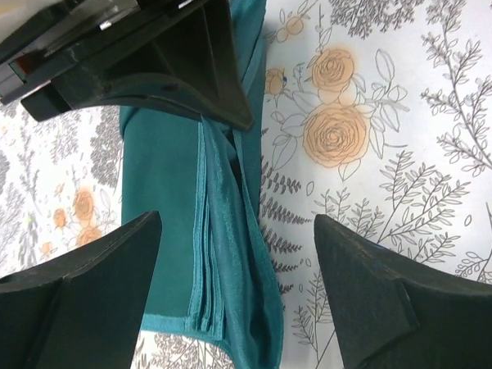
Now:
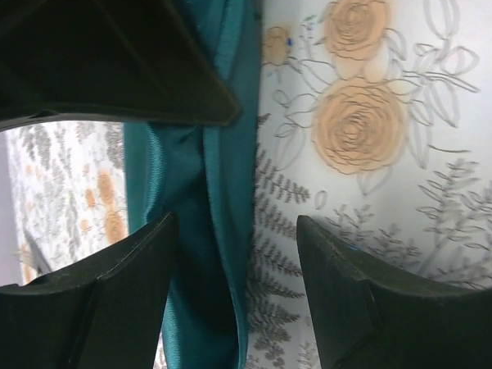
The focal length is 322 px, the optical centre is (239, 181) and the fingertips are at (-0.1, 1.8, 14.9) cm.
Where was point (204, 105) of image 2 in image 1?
[238, 110]
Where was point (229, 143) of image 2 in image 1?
[246, 145]
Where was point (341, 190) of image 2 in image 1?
[326, 179]
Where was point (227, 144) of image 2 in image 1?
[246, 146]
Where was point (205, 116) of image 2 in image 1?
[238, 118]
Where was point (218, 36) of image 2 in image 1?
[246, 67]
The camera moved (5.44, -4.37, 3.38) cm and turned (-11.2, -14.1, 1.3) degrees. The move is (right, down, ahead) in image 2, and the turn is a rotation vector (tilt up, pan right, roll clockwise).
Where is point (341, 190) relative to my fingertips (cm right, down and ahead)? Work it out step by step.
In image 1: (326, 179)
Lens distortion: small
Corrected for the turn = (326, 179) rotated by (11.2, 14.1, -1.3) degrees = (422, 108)
Parallax in y = 108 - 190 = -82 px
Pixels from centre = 108 - 181 = -73 px
Depth = (focal length * move down - pixels from centre * move ahead) / parallax = (322 * (-4.37) - (-73) * 3.38) / (-82) = (-1407.14 - (-246.74)) / (-82) = -1160.4 / (-82) = 14.2 cm
Right of the camera = (x - centre x) * depth / focal length = (341 - 239) * 14.2 / 322 = 4.5 cm
Down from the camera = (y - centre y) * depth / focal length = (190 - 181) * 14.2 / 322 = 0.4 cm
From the fingertips = (right, down, depth) - fingertips = (4.5, 0.4, 14.2) - (-0.1, 1.8, 14.9) = (4.6, -1.4, -0.7) cm
Between the fingers? maybe
